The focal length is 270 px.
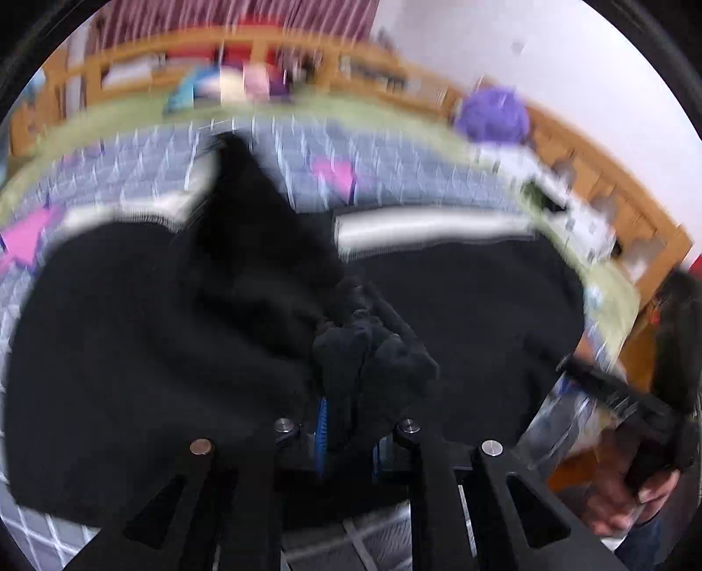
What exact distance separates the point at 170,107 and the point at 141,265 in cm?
60.7

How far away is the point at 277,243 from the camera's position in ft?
0.539

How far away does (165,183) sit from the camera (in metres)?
0.251

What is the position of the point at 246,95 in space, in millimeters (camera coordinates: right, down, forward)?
(-264, -556, 520)

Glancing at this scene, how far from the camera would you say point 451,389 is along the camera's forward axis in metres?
0.169

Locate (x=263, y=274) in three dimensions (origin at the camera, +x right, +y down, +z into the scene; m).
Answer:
(-0.051, -0.019, 0.161)

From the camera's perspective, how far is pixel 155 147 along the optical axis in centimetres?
29.8

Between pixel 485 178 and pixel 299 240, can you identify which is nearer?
pixel 299 240

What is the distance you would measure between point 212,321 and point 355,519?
0.461ft

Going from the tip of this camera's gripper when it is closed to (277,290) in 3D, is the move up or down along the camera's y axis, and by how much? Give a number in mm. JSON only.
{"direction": "up", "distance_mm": 44}

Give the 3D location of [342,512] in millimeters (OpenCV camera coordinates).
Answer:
(-2, 109, 112)

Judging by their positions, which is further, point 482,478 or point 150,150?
point 150,150

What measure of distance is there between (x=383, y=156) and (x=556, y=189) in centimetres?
82.0

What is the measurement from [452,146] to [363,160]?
0.653 meters

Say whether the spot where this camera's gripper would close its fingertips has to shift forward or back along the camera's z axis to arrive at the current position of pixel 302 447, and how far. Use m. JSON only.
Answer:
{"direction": "back", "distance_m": 0.056}

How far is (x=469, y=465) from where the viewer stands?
0.219 ft

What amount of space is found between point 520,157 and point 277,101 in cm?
94.7

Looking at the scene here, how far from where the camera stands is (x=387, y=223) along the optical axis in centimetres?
27.0

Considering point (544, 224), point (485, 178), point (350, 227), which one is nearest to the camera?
point (350, 227)

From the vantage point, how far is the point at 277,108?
56.4cm

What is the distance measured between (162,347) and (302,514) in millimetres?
123

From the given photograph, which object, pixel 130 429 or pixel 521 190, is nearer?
pixel 130 429

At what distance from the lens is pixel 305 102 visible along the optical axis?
66.0 cm

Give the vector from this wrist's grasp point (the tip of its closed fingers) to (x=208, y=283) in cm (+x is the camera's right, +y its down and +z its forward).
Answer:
(-8.8, -4.9, 2.7)

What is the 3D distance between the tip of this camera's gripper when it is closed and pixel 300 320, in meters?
0.043

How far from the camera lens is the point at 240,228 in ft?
0.513

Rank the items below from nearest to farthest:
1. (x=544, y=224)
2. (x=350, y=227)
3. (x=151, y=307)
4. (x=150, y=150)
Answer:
1. (x=151, y=307)
2. (x=350, y=227)
3. (x=150, y=150)
4. (x=544, y=224)
